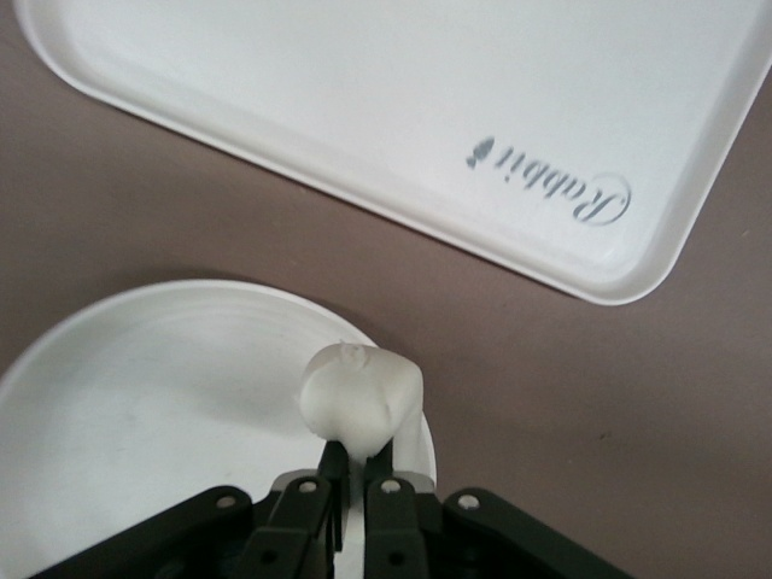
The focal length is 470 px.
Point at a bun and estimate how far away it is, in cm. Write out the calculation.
Location: (360, 391)
Edges: (351, 459), (370, 346)
Apparent size = sqrt((370 - 351)**2 + (459 - 346)**2) = 115 px
True size ~ 3.8 cm
Distance = focal length * true size / apparent size = 470 * 3.8 / 115 = 15.5 cm
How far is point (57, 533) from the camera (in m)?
0.218
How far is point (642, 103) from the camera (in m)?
0.222
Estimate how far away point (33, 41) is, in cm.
17.9
